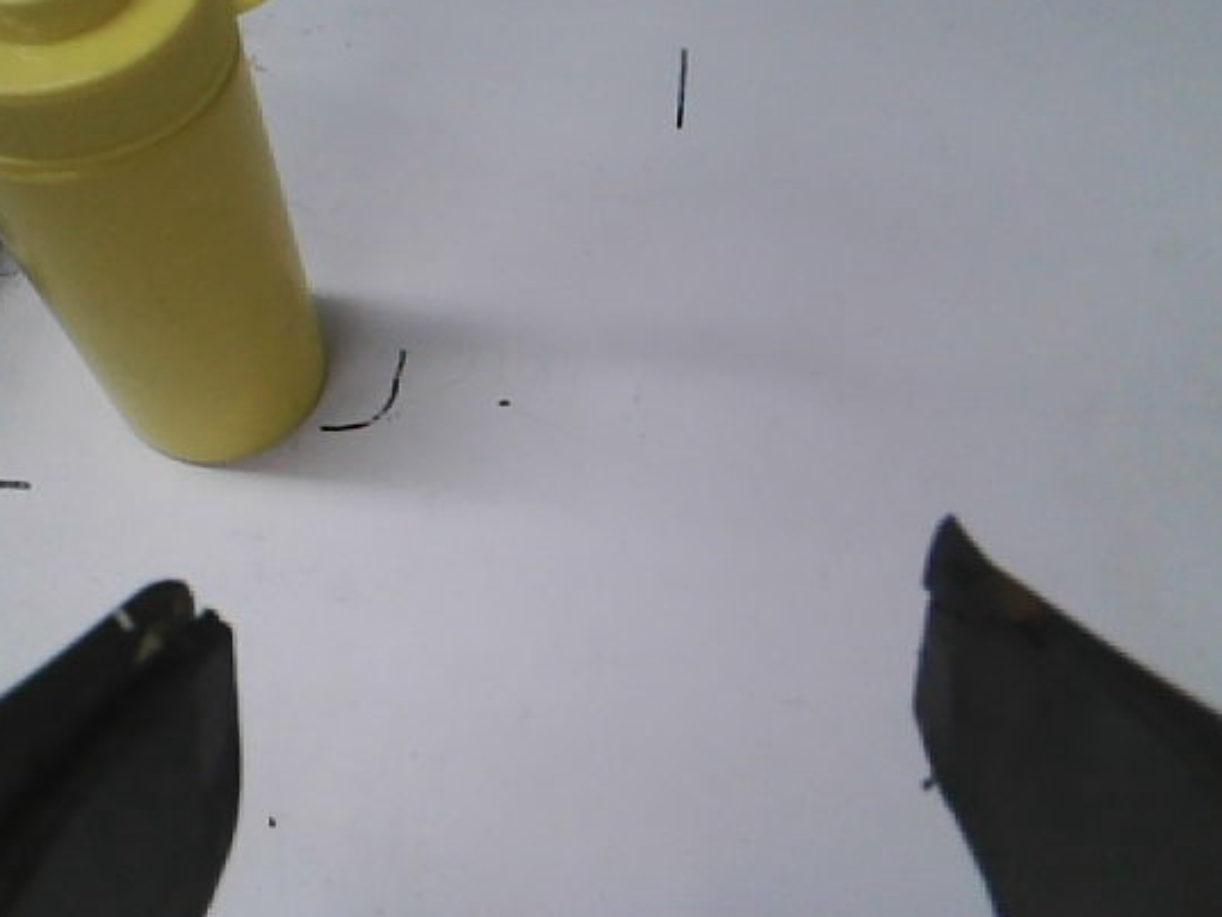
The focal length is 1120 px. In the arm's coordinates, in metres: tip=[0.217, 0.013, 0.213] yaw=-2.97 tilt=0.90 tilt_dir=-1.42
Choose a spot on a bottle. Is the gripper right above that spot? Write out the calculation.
Bottle: at (49, 7)
Where the gripper would land: (556, 876)
Gap right in the image ≈ -0.087 m
Gap up in the image ≈ 0.119 m
Image right, in the arm's axes = (cos(yaw), sin(yaw)) = (cos(-2.97), sin(-2.97)) = (-0.985, -0.171)
Image up, in the arm's axes = (-sin(yaw), cos(yaw)) = (0.171, -0.985)
Move = gap right × image right + gap up × image up = -0.087 × (-0.985, -0.171) + 0.119 × (0.171, -0.985) = (0.106, -0.102) m
New position = tip + move = (0.217, 0.013) + (0.106, -0.102) = (0.323, -0.089) m
Distance to move = √(0.106² + (-0.102)²) = 0.147 m
Lined up (within 0.02 m)? 0.147 ≥ 0.02, so no
